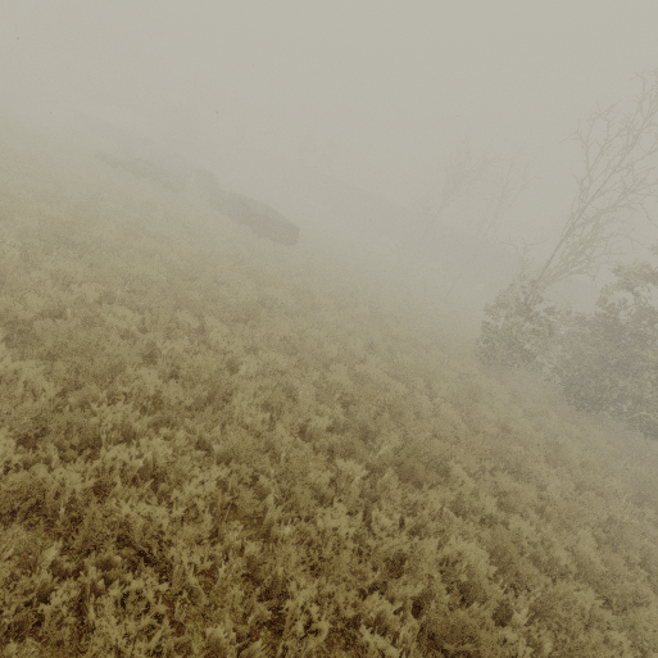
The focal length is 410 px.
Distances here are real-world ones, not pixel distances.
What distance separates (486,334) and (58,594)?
52.5 ft

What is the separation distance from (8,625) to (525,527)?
6.84m

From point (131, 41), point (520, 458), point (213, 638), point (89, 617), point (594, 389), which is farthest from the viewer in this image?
point (131, 41)

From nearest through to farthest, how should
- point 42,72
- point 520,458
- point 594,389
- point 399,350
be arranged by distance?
point 520,458
point 399,350
point 594,389
point 42,72

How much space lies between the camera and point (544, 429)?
1232cm

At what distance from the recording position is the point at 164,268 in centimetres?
1067

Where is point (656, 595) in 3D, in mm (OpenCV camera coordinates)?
(5299, 4338, 7036)

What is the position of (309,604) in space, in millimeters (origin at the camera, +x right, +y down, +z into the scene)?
(-190, 2595, 3896)

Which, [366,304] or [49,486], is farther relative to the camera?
[366,304]

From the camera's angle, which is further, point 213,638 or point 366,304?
point 366,304

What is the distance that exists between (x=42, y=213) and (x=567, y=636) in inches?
526

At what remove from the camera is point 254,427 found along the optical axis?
21.0ft

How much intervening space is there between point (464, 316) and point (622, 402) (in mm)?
11338

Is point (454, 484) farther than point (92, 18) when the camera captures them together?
No

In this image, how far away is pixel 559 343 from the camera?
17255 mm

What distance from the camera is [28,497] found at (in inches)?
156

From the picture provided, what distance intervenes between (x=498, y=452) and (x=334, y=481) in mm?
4497

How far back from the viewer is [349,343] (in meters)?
11.6

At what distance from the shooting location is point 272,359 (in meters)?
8.55

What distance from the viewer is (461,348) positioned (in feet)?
55.2

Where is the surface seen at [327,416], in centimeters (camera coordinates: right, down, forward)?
(-4, 157, 743)
